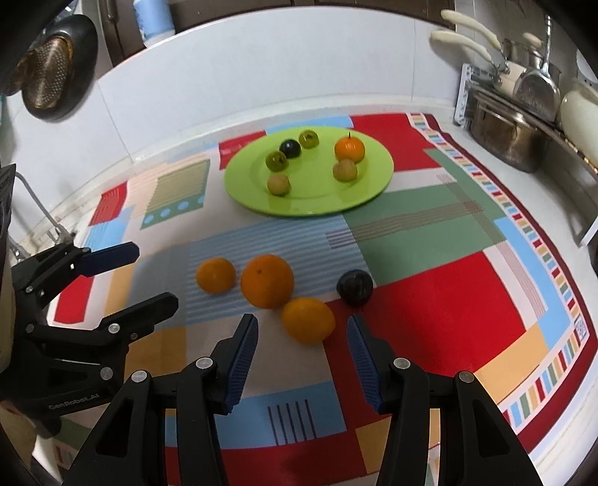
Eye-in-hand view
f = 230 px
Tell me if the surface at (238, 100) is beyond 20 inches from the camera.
No
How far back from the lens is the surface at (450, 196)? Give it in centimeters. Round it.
It's roughly 24 centimeters from the lens.
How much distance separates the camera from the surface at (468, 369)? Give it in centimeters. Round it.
That's 13 centimeters.
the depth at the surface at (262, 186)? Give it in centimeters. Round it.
Maybe 27 centimeters.
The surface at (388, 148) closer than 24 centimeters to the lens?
No
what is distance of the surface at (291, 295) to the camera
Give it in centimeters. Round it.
The surface at (291, 295) sits about 17 centimeters away.
